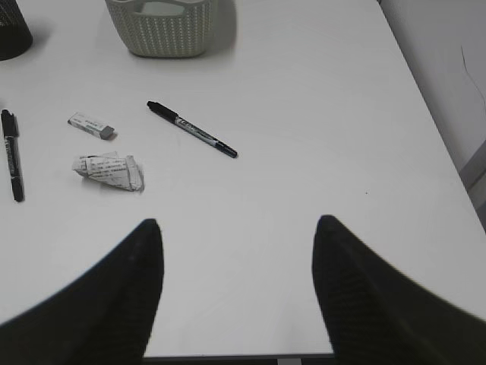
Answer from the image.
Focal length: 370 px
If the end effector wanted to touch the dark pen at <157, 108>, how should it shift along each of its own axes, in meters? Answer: 0.098 metres to the left, 0.053 metres down, 0.363 metres forward
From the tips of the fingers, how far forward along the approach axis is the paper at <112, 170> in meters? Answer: 0.254 metres
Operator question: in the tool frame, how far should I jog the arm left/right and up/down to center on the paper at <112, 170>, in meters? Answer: 0.128 metres to the left, 0.088 metres down
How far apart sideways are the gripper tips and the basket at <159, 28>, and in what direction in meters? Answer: 0.097 metres to the left
